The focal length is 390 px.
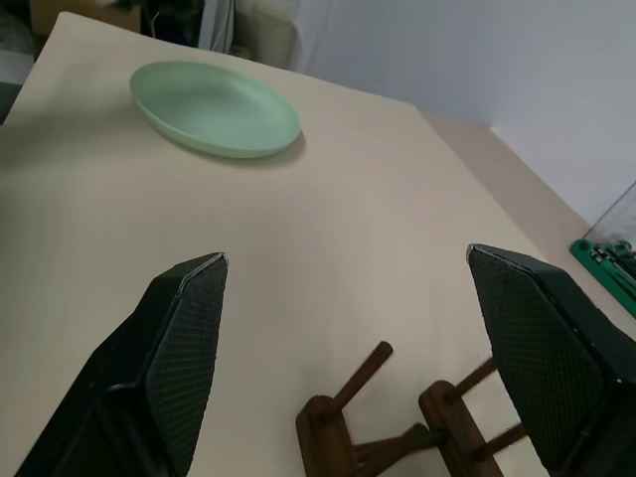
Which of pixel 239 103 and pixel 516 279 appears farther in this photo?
pixel 239 103

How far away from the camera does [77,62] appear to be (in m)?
0.440

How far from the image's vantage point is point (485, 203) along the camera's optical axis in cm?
54.8

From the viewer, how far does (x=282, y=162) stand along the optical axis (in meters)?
0.438

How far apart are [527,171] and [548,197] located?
0.247 ft

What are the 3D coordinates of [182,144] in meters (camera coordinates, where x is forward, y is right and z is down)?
(0.395, -0.132, -0.093)

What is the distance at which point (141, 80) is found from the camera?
0.431m

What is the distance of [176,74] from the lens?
48.0 centimetres

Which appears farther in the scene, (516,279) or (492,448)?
(492,448)

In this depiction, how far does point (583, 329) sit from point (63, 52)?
1.818ft

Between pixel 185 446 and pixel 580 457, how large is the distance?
67 mm

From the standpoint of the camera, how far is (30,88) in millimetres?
378

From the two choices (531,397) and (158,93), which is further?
(158,93)

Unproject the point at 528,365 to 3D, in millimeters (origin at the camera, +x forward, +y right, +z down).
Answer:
(75, 42, 25)

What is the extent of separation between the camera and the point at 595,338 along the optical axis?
0.062 m

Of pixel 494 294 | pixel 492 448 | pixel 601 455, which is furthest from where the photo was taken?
pixel 492 448

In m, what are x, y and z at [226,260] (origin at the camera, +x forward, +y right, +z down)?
(0.102, -0.023, 0.006)

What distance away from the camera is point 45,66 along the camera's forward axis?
1.357ft

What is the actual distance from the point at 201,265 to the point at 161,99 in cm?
41.1

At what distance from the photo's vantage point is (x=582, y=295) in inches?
2.76

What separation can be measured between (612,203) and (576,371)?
71.0cm

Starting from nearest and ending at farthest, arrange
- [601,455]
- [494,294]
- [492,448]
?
[601,455]
[494,294]
[492,448]

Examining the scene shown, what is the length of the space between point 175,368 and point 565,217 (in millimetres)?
707
